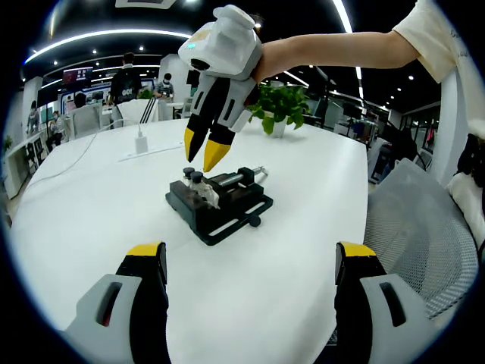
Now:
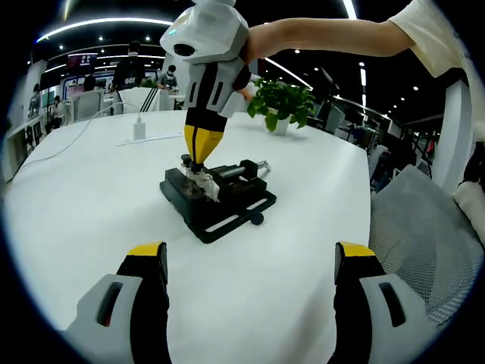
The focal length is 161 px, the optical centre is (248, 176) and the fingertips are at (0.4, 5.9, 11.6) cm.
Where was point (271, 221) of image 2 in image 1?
[269, 224]
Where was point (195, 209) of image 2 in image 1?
[199, 216]
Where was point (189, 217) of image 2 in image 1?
[194, 223]
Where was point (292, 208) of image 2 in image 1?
[291, 210]
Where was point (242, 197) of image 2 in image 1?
[241, 202]
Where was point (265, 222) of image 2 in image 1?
[263, 224]
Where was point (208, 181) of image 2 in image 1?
[209, 191]
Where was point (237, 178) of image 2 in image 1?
[236, 185]
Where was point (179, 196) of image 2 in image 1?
[184, 206]
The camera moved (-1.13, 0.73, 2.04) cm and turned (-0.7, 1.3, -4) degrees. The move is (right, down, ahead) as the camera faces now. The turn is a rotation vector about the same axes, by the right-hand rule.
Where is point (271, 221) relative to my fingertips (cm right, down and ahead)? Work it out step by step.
In image 1: (269, 224)
Lens distortion: small
Without the rotation = (269, 224) rotated by (0.7, -1.3, 4) degrees = (262, 223)
Disparity in x = 262 - 271 = -9 px, too small to triangulate
Estimated depth ≈ 22.3 cm
Right of the camera ≈ 3.3 cm
Down from the camera ≈ 6.5 cm
From the fingertips = (right, down, depth) - fingertips = (3.3, 6.5, 22.3) - (0.4, 5.9, 11.6) = (2.9, 0.6, 10.7) cm
Is that point where the fingertips would close? no
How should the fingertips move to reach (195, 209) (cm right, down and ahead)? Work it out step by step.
In image 1: (199, 216)
Lens distortion: small
Without the rotation = (199, 216) rotated by (0.7, -1.3, 4) degrees = (193, 211)
Disparity in x = 193 - 195 = -2 px, too small to triangulate
Estimated depth ≈ 17.0 cm
Right of the camera ≈ -5.9 cm
Down from the camera ≈ 3.7 cm
From the fingertips = (right, down, depth) - fingertips = (-5.9, 3.7, 17.0) - (0.4, 5.9, 11.6) = (-6.3, -2.2, 5.4) cm
Is that point where the fingertips would close? no
